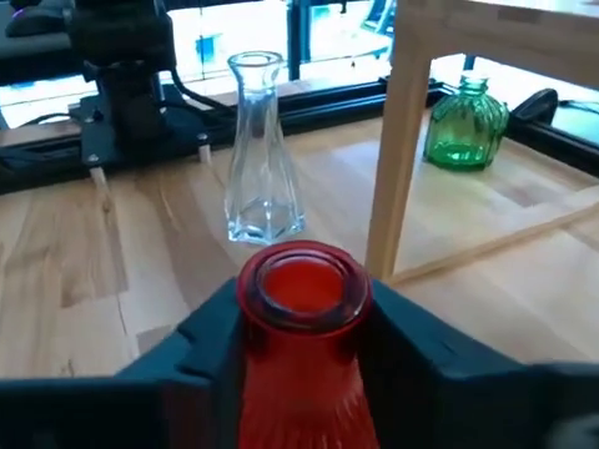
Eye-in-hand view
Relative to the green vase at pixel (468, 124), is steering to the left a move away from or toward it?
Away from
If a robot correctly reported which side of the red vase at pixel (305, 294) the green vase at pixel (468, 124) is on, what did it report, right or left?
Right
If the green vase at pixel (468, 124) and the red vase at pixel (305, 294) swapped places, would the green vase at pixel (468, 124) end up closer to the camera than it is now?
Yes
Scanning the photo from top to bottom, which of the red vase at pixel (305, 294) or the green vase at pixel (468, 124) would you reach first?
The green vase
